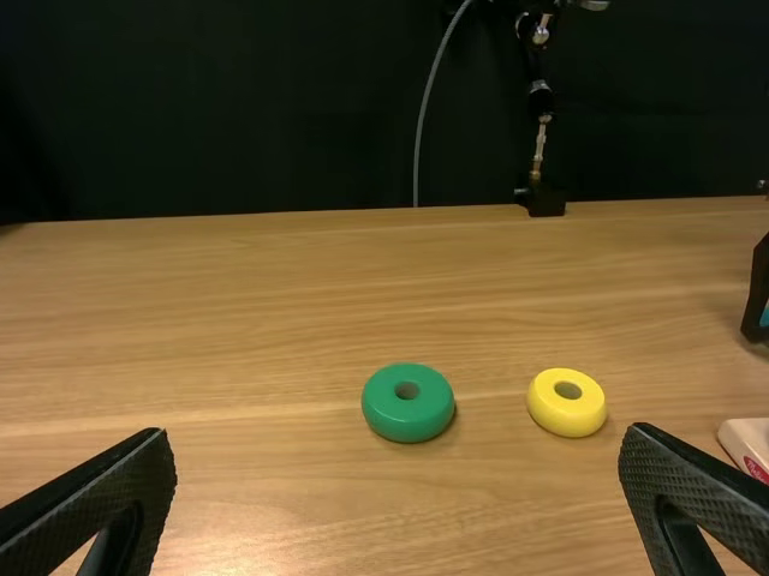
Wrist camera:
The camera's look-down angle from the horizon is 31 deg.
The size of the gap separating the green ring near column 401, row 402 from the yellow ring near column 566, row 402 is 2 inches.
